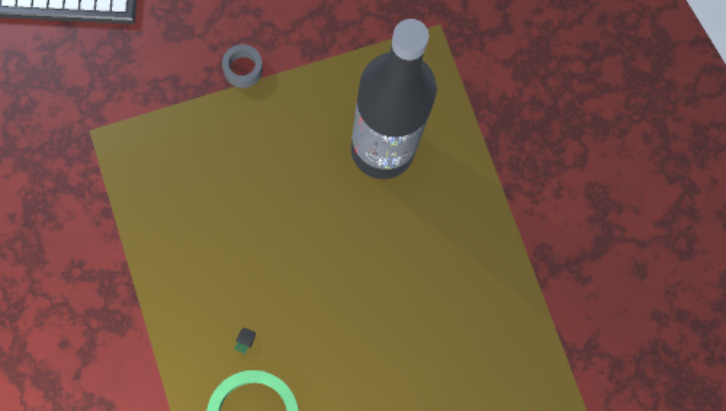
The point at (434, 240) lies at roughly 102 centimetres from the camera.
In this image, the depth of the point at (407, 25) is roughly 76 centimetres.
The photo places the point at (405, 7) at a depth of 110 centimetres.
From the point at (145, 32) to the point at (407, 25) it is 44 centimetres.
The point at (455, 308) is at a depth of 100 centimetres.
